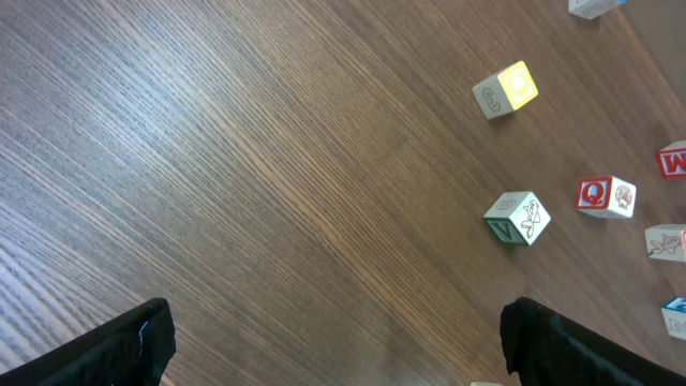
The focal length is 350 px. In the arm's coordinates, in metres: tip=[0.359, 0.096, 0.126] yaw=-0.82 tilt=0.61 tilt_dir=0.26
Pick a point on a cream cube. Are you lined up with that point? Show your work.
Cream cube: at (518, 218)
Where the gripper would land if lowered straight down: (273, 260)
Offset right in the image ≈ 0.175 m
Offset up in the image ≈ 0.031 m
Image right, in the arm's axes = (cos(yaw), sin(yaw)) = (cos(-0.82), sin(-0.82)) = (0.682, -0.731)
Image up, in the arm's axes = (-sin(yaw), cos(yaw)) = (0.731, 0.682)
Move = offset right · image right + offset up · image up = 0.175 · (0.682, -0.731) + 0.031 · (0.731, 0.682) = (0.142, -0.107) m
Target = tip + move = (0.359, 0.096) + (0.142, -0.107) = (0.501, -0.011) m
Length of the move = √(0.142² + (-0.107)²) = 0.178 m
Lined up (within 0.02 m)? 0.178 ≥ 0.02, so no
